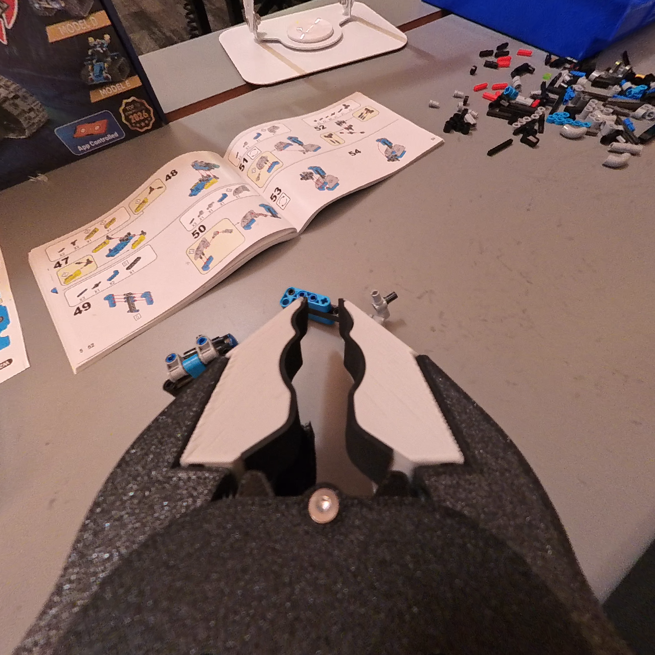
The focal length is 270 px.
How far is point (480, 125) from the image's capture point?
284 millimetres

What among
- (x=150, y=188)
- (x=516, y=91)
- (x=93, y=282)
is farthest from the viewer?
(x=516, y=91)

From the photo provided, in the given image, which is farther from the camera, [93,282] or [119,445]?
[93,282]

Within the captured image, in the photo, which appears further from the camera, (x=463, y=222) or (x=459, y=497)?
(x=463, y=222)

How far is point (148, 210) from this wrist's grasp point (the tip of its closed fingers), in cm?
19.2

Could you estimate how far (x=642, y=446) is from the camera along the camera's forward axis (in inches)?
6.05

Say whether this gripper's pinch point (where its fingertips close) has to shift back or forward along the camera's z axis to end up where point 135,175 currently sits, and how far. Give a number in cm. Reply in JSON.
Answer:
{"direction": "forward", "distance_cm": 11.6}

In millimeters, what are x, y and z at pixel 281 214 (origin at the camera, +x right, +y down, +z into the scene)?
(-39, -98, 237)

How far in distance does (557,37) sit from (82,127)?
53.2 centimetres

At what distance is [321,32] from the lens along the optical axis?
0.360m

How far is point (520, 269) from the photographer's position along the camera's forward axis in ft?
0.680

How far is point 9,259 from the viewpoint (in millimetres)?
229

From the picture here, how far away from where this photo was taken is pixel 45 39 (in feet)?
0.698

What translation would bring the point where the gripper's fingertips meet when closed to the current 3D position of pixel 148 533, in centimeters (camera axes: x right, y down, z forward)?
(-3.3, 5.3, -10.2)

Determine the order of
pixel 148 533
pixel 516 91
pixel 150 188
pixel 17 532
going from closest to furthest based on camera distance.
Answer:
pixel 148 533 → pixel 17 532 → pixel 150 188 → pixel 516 91

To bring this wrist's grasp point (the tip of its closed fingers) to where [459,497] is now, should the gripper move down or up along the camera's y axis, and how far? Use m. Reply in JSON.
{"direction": "down", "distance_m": 0.049}

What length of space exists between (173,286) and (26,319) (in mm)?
111

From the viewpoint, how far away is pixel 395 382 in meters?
0.084

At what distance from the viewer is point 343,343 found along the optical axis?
187 mm

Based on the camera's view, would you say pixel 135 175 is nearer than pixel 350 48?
Yes

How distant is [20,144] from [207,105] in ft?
0.591

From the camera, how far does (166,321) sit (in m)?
0.199

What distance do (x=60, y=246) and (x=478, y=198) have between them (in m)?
0.359

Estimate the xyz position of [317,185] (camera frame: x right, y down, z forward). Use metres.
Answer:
(-0.009, -0.121, 0.235)

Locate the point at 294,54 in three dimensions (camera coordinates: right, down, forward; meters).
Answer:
(-0.043, -0.354, 0.356)

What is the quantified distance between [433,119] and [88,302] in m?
0.365

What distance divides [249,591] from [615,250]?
0.997ft
